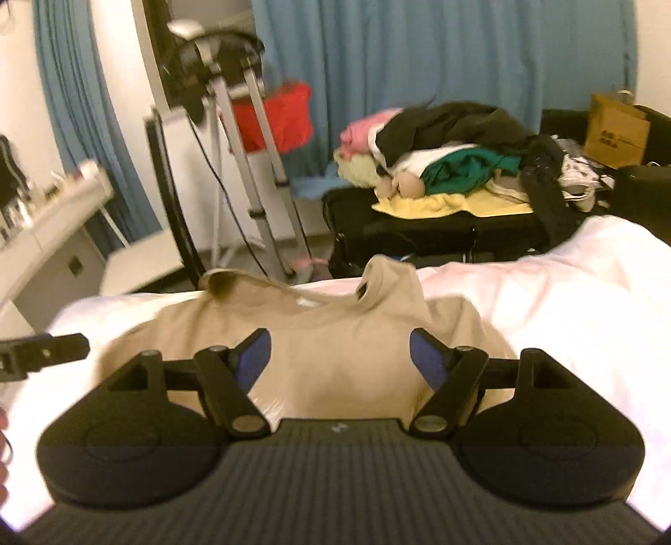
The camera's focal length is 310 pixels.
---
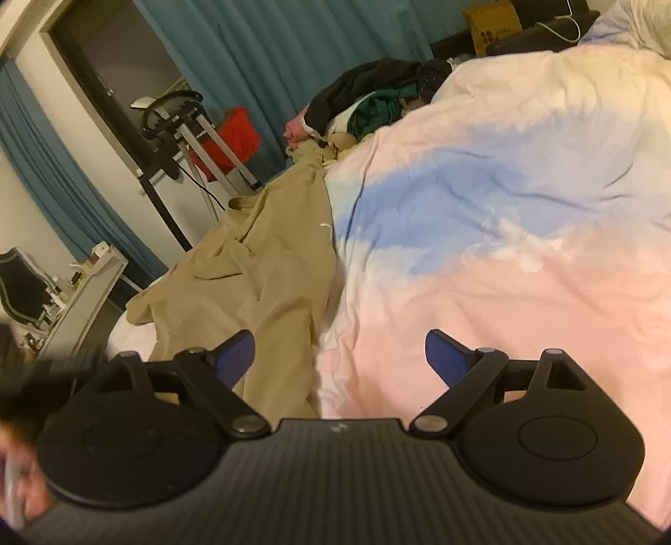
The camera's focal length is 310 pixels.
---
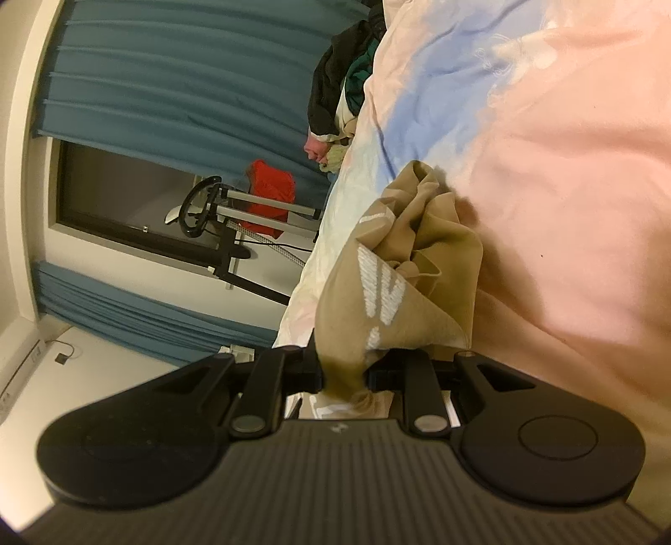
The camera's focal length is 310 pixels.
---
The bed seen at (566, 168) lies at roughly 13.3 cm from the camera.
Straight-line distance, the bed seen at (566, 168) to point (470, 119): 11.7 cm.
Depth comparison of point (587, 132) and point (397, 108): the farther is point (397, 108).
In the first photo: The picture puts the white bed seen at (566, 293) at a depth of 28.9 cm.
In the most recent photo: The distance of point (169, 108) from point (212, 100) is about 23.8 cm.
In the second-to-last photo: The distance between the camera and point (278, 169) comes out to 145.2 cm.
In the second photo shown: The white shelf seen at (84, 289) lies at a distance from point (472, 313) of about 169.0 cm.
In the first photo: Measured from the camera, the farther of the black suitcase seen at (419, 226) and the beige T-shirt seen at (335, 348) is the black suitcase.
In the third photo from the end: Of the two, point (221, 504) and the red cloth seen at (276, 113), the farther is the red cloth seen at (276, 113).
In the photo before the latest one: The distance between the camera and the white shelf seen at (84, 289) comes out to 117.2 cm.
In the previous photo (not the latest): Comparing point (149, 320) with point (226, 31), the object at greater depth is point (226, 31).
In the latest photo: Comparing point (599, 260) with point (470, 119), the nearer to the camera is point (599, 260).
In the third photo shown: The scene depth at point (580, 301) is 11.4 cm.
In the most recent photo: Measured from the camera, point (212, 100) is 128.2 cm away.
